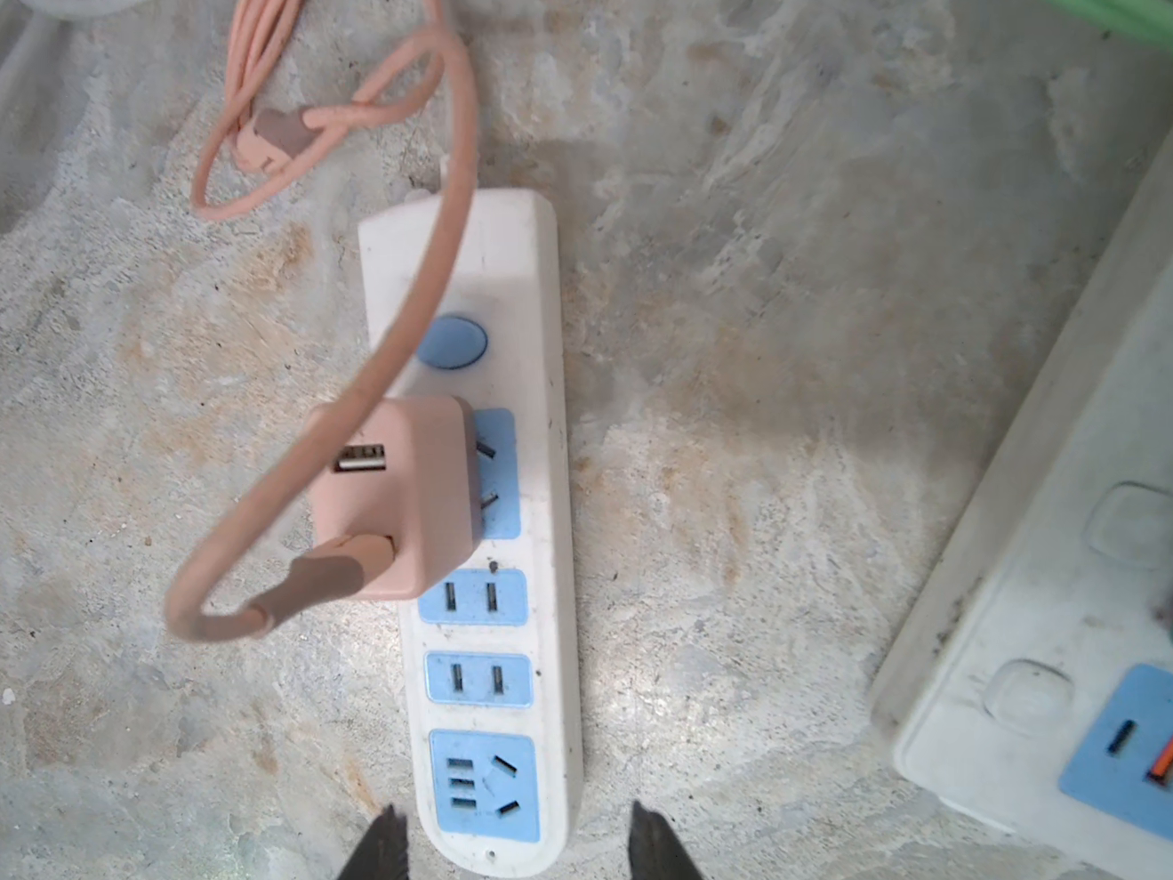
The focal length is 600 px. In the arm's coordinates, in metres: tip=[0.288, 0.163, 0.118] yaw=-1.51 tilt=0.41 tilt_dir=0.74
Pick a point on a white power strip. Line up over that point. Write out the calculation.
White power strip: pixel (491, 627)
Spot straight below the gripper: (610, 612)
Error right in the picture ≈ -0.032 m
Error up in the picture ≈ 0.002 m
Picture right, in the arm's axes = (cos(yaw), sin(yaw)) = (cos(-1.51), sin(-1.51)) = (0.061, -0.998)
Picture up, in the arm's axes = (-sin(yaw), cos(yaw)) = (0.998, 0.061)
Move = error right × picture right + error up × picture up = -0.032 × (0.061, -0.998) + 0.002 × (0.998, 0.061) = (0.000, 0.032) m
Goal = tip + move = (0.288, 0.163) + (0.000, 0.032) = (0.288, 0.195) m
Length of the move = √(0.000² + 0.032²) = 0.032 m
Already lined up (within 0.02 m)? 0.032 ≥ 0.02, so no
